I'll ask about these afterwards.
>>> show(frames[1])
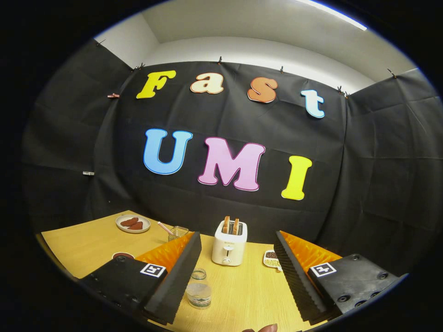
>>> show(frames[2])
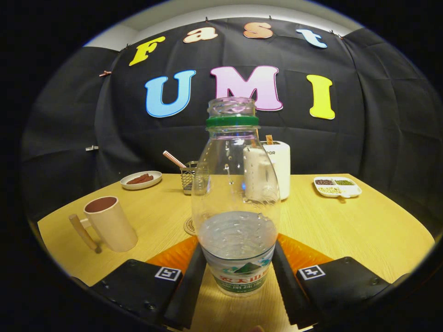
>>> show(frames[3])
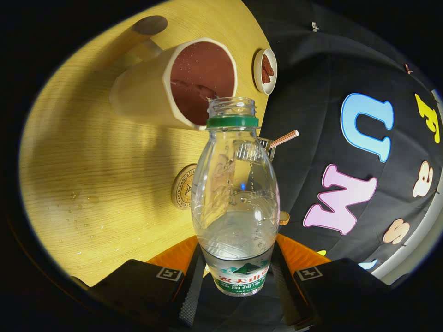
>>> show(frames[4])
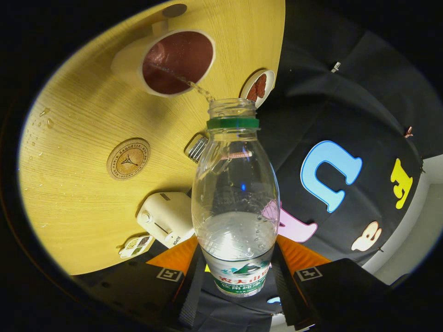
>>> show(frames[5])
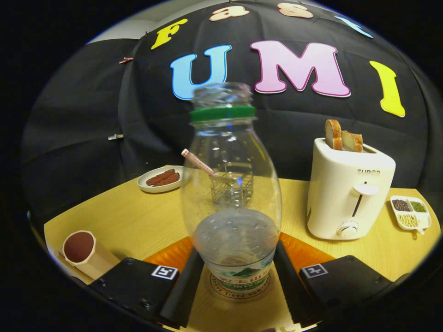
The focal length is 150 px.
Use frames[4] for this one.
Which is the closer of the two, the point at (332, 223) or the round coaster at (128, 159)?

The round coaster at (128, 159)

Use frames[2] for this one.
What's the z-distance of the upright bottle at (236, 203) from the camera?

0.084 metres

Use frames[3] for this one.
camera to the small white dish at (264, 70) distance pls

0.426 metres

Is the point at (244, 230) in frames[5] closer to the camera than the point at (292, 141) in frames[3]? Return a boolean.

True

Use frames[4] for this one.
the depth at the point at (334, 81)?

0.578 metres

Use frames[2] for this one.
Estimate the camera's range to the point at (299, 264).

0.071 metres

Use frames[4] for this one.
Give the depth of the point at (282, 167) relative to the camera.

0.614 metres

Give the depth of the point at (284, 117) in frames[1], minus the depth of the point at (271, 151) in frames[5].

0.313 metres

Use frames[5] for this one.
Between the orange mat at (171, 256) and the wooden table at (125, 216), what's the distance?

0.320 metres

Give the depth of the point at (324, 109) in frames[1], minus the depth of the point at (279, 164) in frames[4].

0.176 metres

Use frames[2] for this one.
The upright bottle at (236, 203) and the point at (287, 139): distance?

0.646 metres

